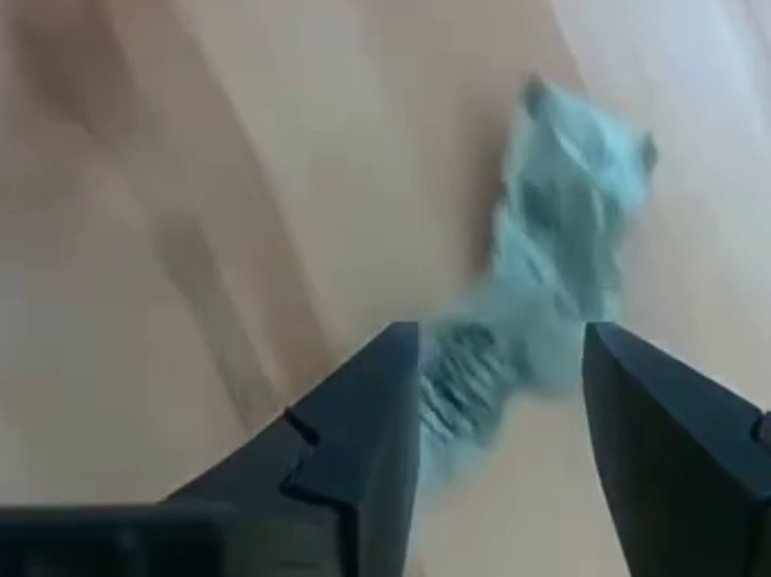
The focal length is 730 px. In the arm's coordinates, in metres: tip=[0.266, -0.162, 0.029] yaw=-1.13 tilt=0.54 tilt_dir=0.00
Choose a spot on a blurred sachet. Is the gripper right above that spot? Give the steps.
Blurred sachet: pixel (544, 265)
Where the gripper would land: (460, 353)
Error right in the image ≈ 0.017 m
Error up in the image ≈ 0.017 m
Image right, in the arm's axes = (cos(yaw), sin(yaw)) = (cos(-1.13), sin(-1.13)) = (0.427, -0.904)
Image up, in the arm's axes = (-sin(yaw), cos(yaw)) = (0.904, 0.427)
Move = error right × image right + error up × image up = 0.017 × (0.427, -0.904) + 0.017 × (0.904, 0.427) = (0.023, -0.008) m
Goal = tip + move = (0.266, -0.162) + (0.023, -0.008) = (0.289, -0.170) m
Length of the move = √(0.023² + (-0.008)²) = 0.024 m
Lined up (within 0.02 m)? 0.024 ≥ 0.02, so no
